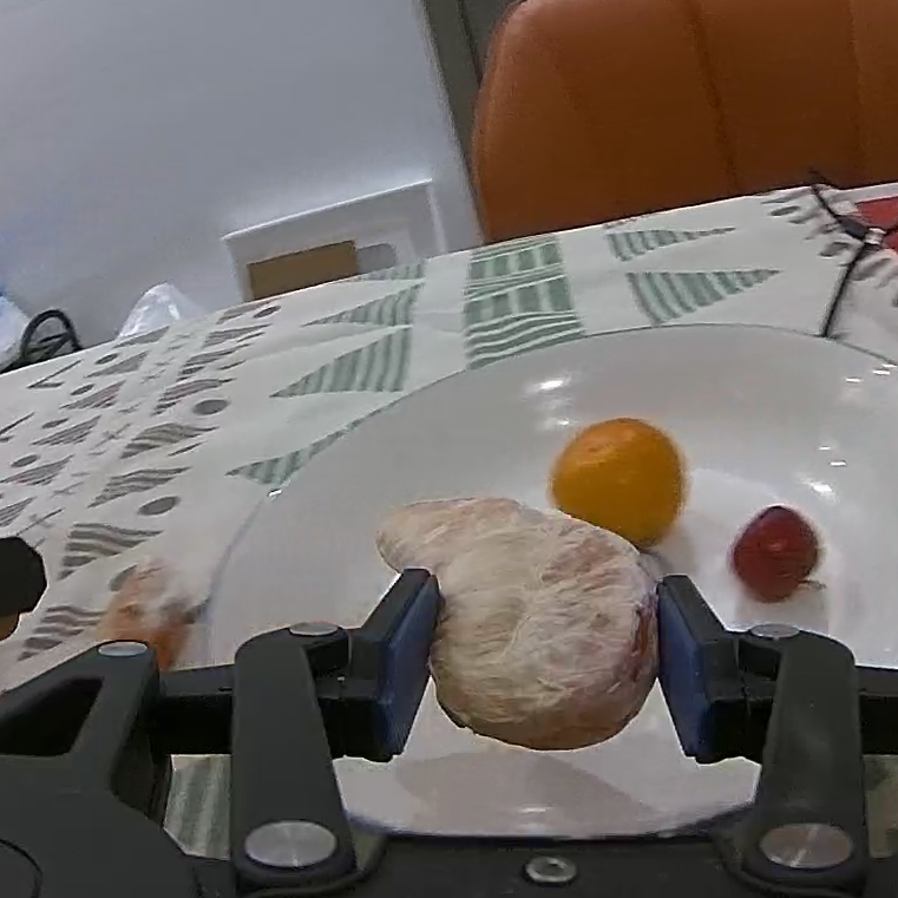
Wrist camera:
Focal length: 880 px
Input: Were this image turned on its side clockwise, would the peeled pomelo segment be shown below or above the small red fruit at [772, 550]?
Output: Above.
Input: Which side of the peeled pomelo segment, left or right in the camera view, faces away from the small red fruit at [772, 550]?
Output: Left.
